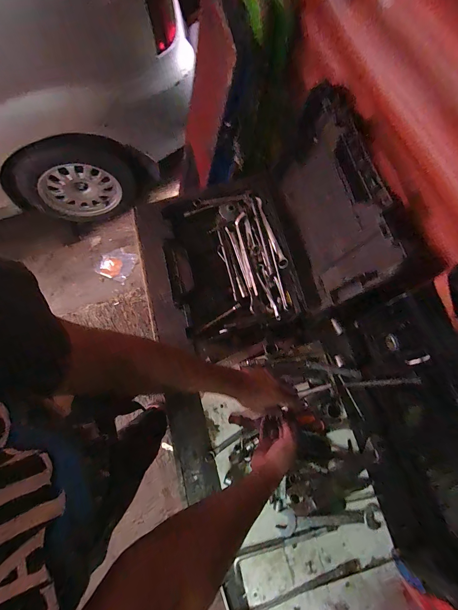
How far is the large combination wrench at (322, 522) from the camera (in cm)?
67.6
